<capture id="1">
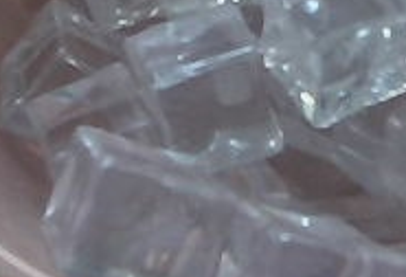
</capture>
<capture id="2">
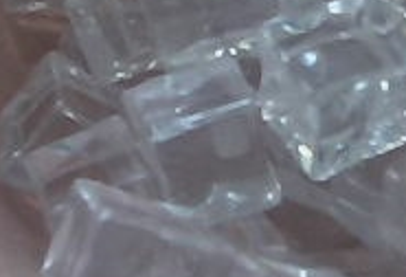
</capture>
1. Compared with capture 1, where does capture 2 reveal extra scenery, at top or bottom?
top
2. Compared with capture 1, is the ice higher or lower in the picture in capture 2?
lower
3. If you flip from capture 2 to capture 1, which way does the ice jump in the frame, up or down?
up
